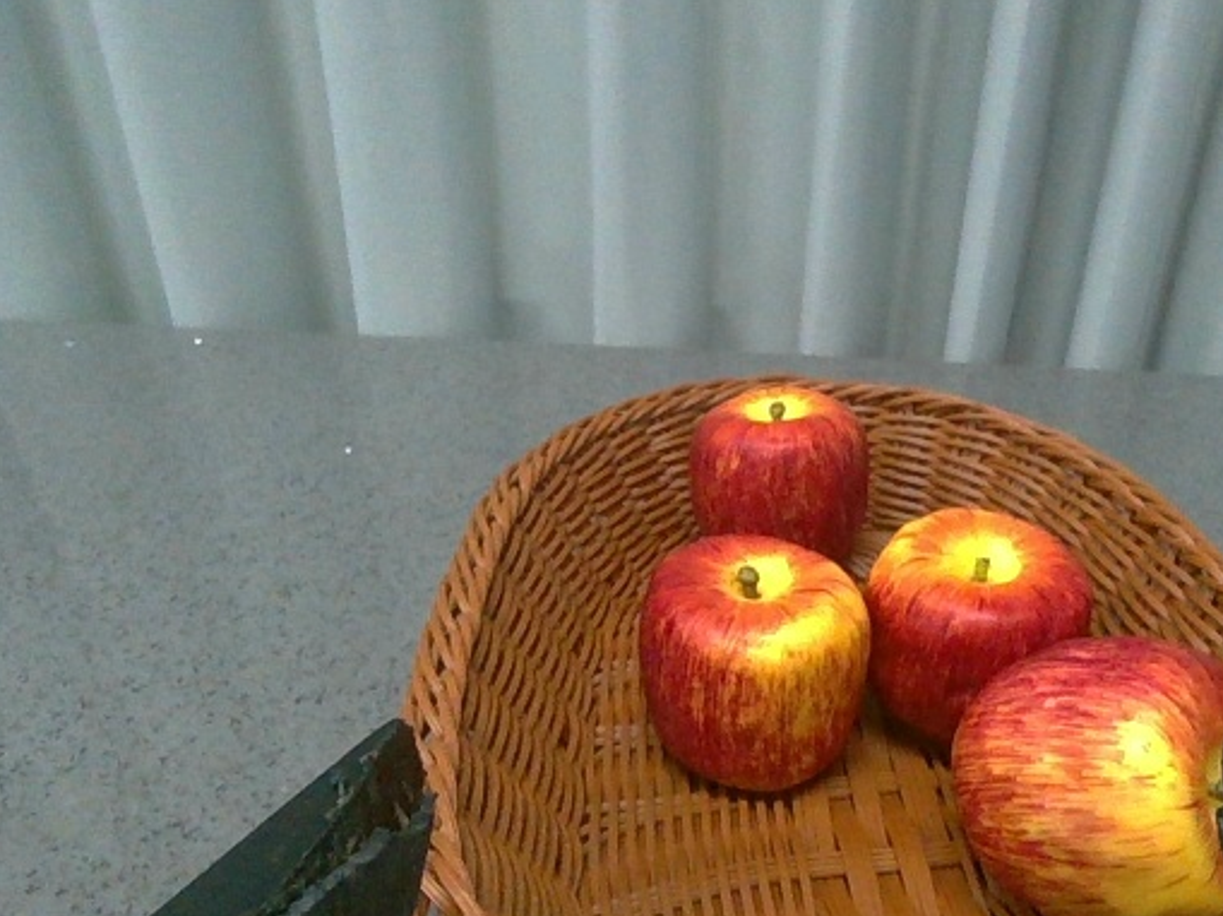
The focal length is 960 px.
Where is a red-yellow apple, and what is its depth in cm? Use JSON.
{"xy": [1089, 748], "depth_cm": 21.6}
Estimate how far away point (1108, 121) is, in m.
0.593
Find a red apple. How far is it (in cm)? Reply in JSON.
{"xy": [753, 623], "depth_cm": 26.3}
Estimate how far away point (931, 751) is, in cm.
30.2
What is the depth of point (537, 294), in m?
0.689
